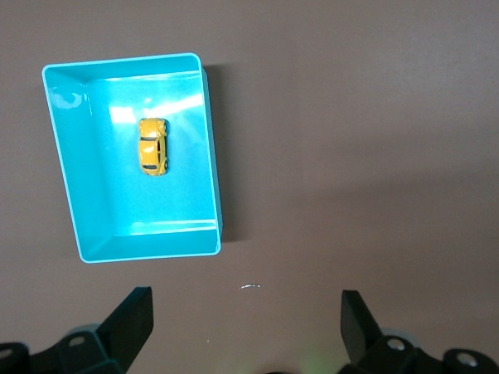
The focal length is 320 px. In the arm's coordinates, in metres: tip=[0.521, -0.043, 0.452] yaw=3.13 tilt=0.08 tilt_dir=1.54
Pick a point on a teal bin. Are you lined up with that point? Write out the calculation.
Teal bin: at (213, 162)
Spot straight below the gripper: (262, 180)
Error right in the picture ~ -0.082 m
Error up in the picture ~ 0.040 m
Picture right, in the arm's axes = (cos(yaw), sin(yaw)) = (cos(3.13), sin(3.13)) = (-1.000, 0.012)
Picture up, in the arm's axes = (-sin(yaw), cos(yaw)) = (-0.012, -1.000)
Move = error right * picture right + error up * picture up = -0.082 * (-1.000, 0.012) + 0.040 * (-0.012, -1.000) = (0.082, -0.041) m
Target = tip + move = (0.521, -0.043) + (0.082, -0.041) = (0.603, -0.084) m
Distance to move = sqrt(0.082**2 + (-0.041)**2) = 0.092 m
Lined up (within 0.02 m)? 0.092 >= 0.02, so no
